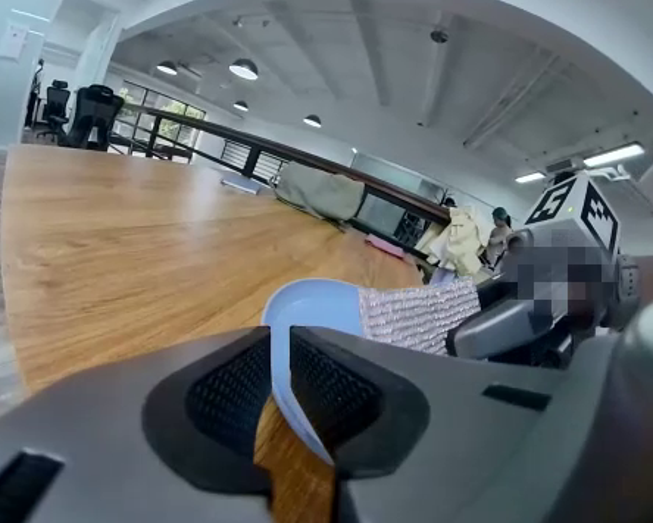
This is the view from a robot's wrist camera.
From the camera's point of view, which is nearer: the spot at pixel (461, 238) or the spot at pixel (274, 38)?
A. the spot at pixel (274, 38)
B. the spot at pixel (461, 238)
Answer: B
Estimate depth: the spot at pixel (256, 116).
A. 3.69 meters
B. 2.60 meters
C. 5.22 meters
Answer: C
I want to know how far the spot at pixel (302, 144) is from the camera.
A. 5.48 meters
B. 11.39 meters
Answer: A
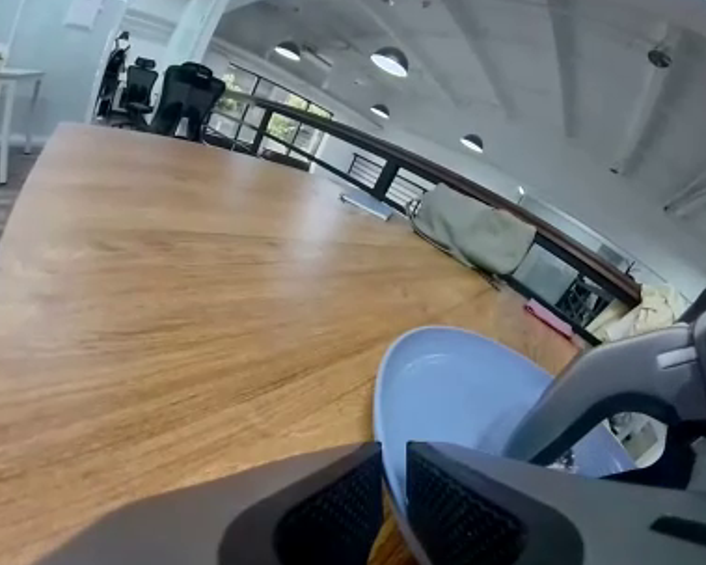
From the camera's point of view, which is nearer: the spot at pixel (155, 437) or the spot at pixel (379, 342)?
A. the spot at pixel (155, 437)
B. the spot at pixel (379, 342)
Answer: A
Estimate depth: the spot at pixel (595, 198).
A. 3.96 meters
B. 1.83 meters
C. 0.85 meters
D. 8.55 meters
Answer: A
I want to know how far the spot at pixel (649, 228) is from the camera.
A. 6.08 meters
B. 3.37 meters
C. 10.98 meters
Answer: B
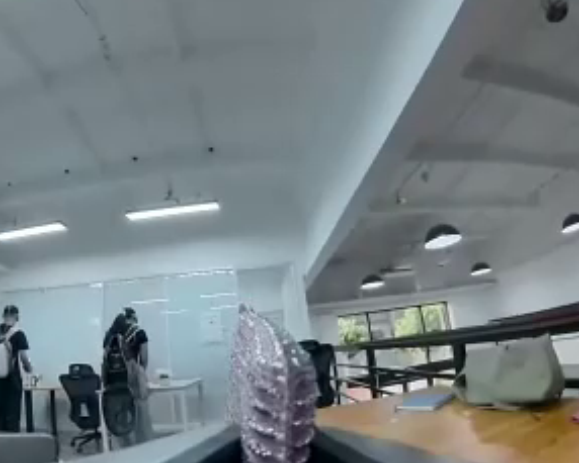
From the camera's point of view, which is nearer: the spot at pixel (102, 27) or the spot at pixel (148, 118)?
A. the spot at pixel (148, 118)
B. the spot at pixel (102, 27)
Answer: B
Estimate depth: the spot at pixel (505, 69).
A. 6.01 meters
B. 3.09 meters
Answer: B
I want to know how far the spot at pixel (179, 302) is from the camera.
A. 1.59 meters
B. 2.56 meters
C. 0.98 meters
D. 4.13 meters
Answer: D
